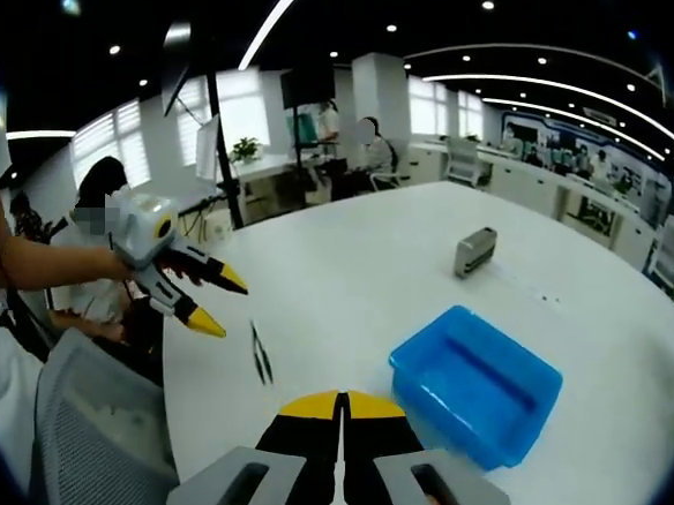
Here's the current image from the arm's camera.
Q1. Straight-line distance, pixel (143,187) to the container at (476,384)? Roughly is fine. Tell me briefly.
A1. roughly 4481 millimeters

Q2. What's nearer the camera in this picture, pixel (143,187) or the container at (476,384)? Tell me briefly.
A2. The container at (476,384).

Q3. What depth does the camera see pixel (446,251) at? Roughly is fine. Tell me briefly.
A3. 478 millimeters.

Q4. how far away is pixel (281,406) from the camera in this shot
Roughly is fine. Tell me briefly.
A4. 220 millimeters or so.

Q5. Is it pixel (446,195) or pixel (164,347) that's farther from the camera? Answer in a sentence.
A5. I think pixel (446,195).

Q6. For this image, determine the depth of pixel (510,108). Roughly is fine. Tell me briefly.
A6. Close to 4447 millimeters.

Q7. Tell me how far into the scene pixel (308,245) sits, measured from the camera. Roughly is fine. Answer in a sentence.
A7. Its depth is about 551 millimeters.

